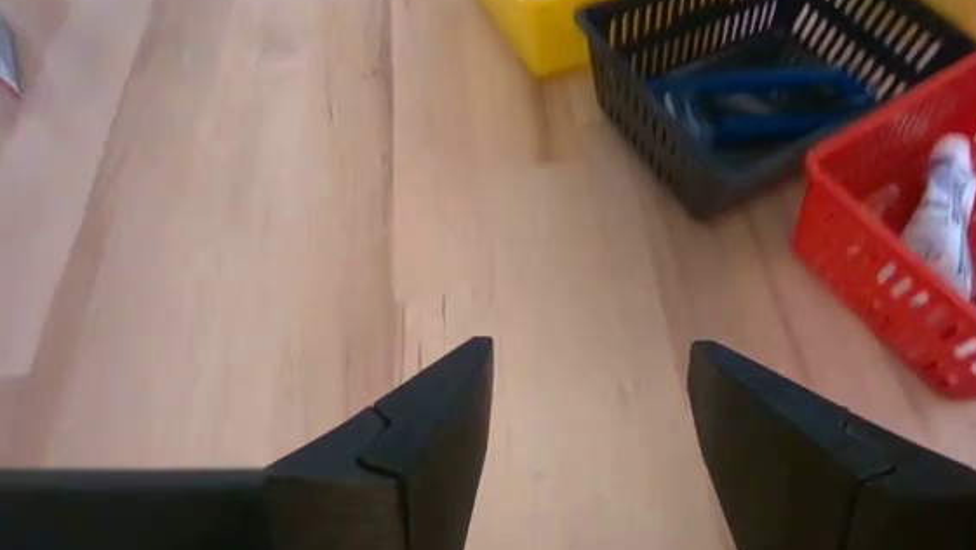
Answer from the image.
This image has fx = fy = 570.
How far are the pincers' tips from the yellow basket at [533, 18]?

~20.7 cm

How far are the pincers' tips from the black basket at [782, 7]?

~28.7 cm

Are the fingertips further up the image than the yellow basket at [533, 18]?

no

